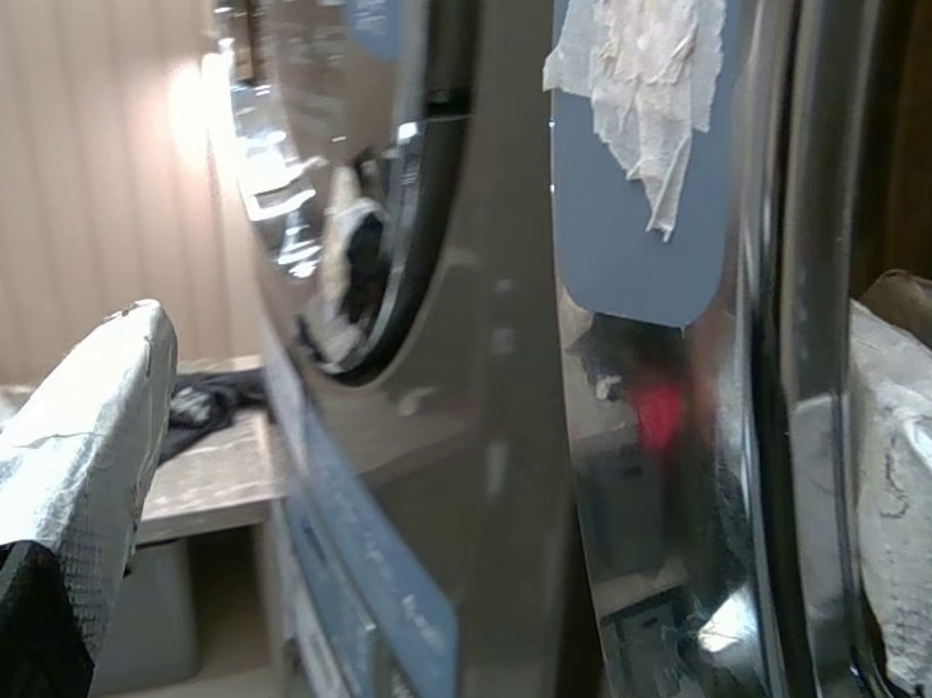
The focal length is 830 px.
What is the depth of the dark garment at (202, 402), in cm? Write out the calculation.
Actual span ≈ 9.8 cm
Endpoints: (187, 375), (218, 429)
Span in the image = √((218 − 187)² + (429 − 375)²) = 62 px
Depth = focal length × actual span ÷ span in the image = 830 × 9.8 ÷ 62 = 131.2 cm
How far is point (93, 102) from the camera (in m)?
1.308
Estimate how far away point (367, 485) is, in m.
0.519
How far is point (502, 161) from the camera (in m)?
0.323
